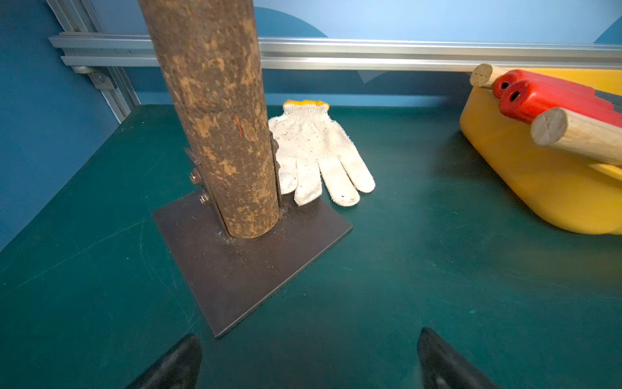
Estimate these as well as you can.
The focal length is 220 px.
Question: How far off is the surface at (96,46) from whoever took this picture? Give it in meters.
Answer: Close to 0.284 m.

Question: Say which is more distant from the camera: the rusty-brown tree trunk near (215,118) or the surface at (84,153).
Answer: The surface at (84,153), by depth.

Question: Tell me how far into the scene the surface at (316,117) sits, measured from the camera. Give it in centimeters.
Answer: Maybe 31.8 cm.

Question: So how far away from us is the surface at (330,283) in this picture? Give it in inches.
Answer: Depth: 6.8 in.

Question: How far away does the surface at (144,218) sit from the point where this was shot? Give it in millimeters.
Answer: I'd estimate 209 mm.

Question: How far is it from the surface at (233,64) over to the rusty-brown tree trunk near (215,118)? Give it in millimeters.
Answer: The distance is about 26 mm.

